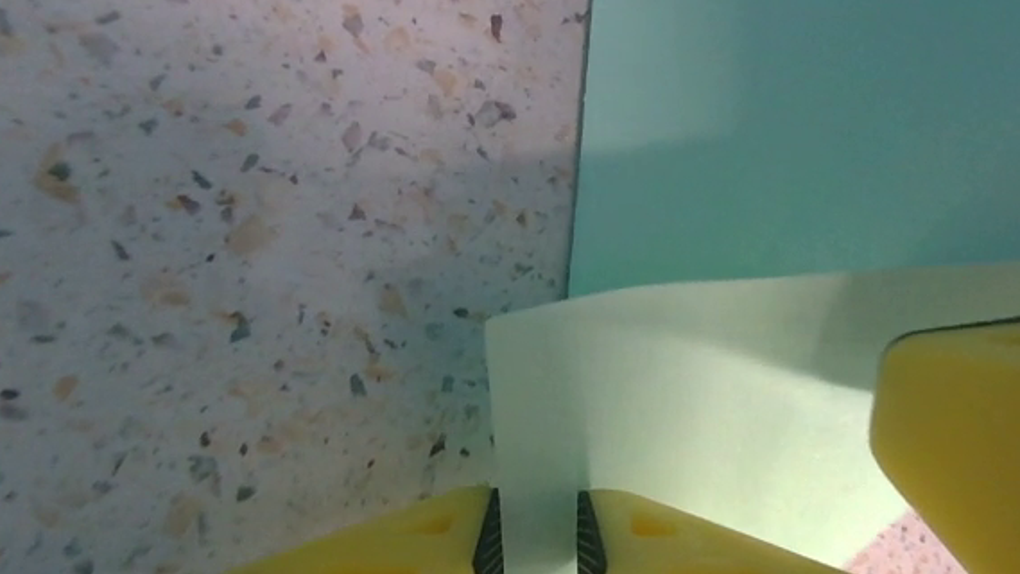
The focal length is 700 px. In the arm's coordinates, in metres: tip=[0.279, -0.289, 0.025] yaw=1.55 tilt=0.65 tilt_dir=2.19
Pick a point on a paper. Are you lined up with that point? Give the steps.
Paper: pixel (714, 400)
Where the gripper would land if it went straight down: (527, 509)
Error right in the image ≈ 0.029 m
Error up in the image ≈ 0.013 m
Image right, in the arm's axes = (cos(yaw), sin(yaw)) = (cos(1.55), sin(1.55)) = (0.021, 1.000)
Image up, in the arm's axes = (-sin(yaw), cos(yaw)) = (-1.000, 0.021)
Move = error right × image right + error up × image up = 0.029 × (0.021, 1.000) + 0.013 × (-1.000, 0.021) = (-0.012, 0.029) m
Goal = tip + move = (0.279, -0.289) + (-0.012, 0.029) = (0.267, -0.260) m
Distance to move = √((-0.012)² + 0.029²) = 0.031 m
Lined up (within 0.02 m)? 0.031 ≥ 0.02, so no
